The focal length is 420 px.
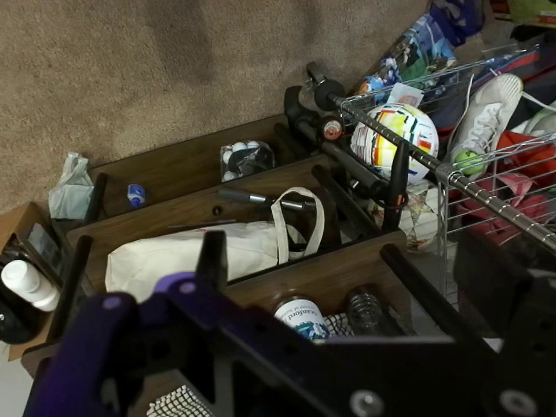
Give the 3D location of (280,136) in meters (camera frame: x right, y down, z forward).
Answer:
(0.005, -0.213, 1.263)

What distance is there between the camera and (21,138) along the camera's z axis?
115.8 centimetres

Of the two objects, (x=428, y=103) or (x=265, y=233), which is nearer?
(x=265, y=233)

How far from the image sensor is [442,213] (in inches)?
39.42

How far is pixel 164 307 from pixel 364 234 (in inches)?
27.76

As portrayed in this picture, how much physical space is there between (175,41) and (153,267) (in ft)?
2.09

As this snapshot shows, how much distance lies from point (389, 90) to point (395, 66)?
6.12 inches

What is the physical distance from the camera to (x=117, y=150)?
4.097 ft

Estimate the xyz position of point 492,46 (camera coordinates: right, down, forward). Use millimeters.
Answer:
(659, -500, 1335)

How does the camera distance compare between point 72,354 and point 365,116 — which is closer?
point 72,354

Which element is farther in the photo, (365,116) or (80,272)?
(365,116)

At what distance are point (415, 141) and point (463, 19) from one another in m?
0.55

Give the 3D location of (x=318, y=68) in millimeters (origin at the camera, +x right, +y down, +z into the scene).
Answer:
(117, -410, 1249)

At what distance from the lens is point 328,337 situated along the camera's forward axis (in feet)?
1.96

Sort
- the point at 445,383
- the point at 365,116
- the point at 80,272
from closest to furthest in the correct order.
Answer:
the point at 445,383, the point at 80,272, the point at 365,116

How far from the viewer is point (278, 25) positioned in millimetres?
1190

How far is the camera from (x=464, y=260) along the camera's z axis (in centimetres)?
15.8

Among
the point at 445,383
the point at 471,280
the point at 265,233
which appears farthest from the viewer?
the point at 265,233

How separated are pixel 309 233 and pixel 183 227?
29.5cm

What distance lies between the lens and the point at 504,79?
113.3cm

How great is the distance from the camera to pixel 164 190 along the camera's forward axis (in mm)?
1315

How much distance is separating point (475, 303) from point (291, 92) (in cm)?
119.8

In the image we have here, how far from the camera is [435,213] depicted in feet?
3.55
